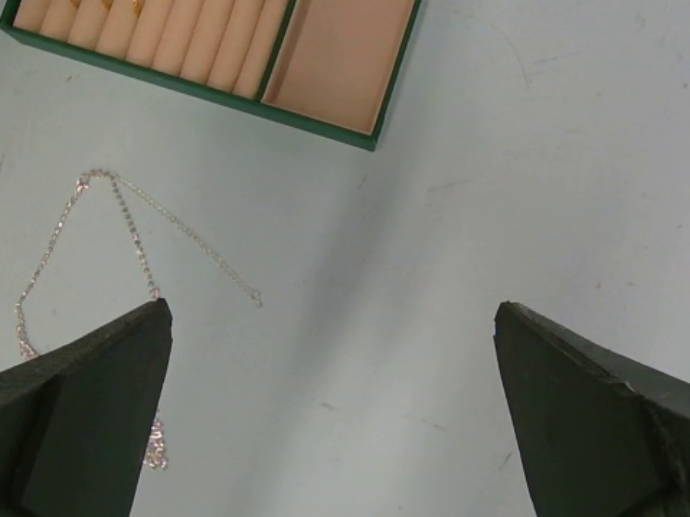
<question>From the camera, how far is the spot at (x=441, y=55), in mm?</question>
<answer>319 millimeters</answer>
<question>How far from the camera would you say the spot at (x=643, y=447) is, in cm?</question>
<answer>8 centimeters</answer>
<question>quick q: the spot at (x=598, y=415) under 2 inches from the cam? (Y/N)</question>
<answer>N</answer>
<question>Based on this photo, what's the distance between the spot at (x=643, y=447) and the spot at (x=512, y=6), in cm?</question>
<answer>30 centimeters</answer>
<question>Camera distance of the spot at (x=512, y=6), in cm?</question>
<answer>32 centimeters</answer>
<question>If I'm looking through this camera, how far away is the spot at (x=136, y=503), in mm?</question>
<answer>317 millimeters</answer>
